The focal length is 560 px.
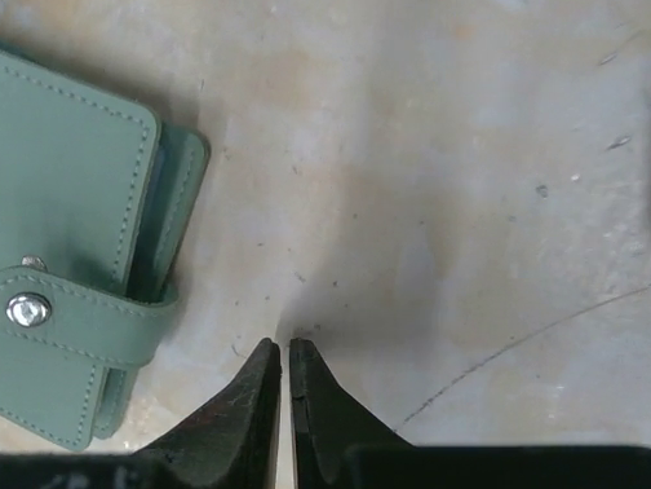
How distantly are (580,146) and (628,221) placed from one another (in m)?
0.020

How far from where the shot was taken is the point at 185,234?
0.502ft

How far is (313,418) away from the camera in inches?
3.53

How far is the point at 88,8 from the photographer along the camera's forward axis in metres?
0.144

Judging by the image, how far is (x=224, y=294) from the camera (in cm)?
15.5

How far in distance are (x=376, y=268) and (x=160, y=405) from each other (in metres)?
0.082

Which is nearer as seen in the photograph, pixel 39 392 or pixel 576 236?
pixel 576 236

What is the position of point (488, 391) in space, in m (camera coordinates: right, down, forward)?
(0.042, 0.038, 0.143)

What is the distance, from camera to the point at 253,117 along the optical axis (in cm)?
14.0

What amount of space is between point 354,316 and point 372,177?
0.036 meters

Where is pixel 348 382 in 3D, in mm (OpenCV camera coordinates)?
(6, 38, 152)

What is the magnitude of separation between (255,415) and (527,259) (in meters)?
0.076

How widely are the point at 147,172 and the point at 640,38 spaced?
11.0 cm

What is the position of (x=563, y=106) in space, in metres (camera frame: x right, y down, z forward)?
(0.051, -0.029, 0.124)

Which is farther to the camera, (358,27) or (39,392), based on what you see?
(39,392)

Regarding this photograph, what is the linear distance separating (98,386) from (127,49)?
0.091 m

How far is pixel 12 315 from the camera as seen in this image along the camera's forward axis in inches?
5.69

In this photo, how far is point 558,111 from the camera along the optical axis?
0.124m

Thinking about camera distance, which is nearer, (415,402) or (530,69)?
(530,69)

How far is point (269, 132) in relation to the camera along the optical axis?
0.461ft

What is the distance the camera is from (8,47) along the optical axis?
0.152m
